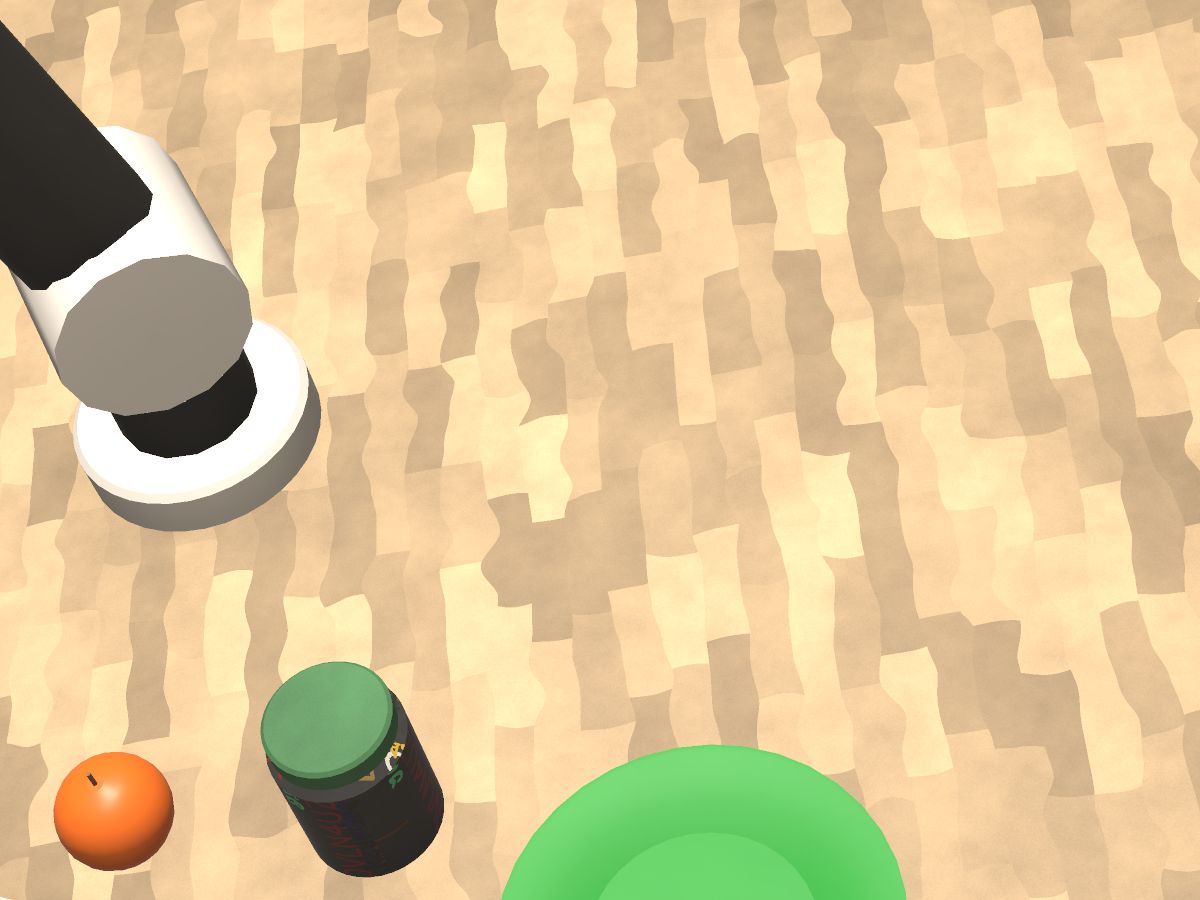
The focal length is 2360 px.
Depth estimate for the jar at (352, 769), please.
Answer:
The depth is 1.13 m.
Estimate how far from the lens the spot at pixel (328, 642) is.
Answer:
Approximately 1.30 m.
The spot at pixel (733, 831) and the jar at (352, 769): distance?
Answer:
My estimate is 0.19 m.
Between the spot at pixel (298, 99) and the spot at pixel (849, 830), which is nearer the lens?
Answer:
The spot at pixel (849, 830) is nearer the lens.
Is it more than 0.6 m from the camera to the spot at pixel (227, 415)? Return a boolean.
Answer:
True
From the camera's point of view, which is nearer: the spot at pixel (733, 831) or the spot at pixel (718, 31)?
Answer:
The spot at pixel (733, 831) is in front.
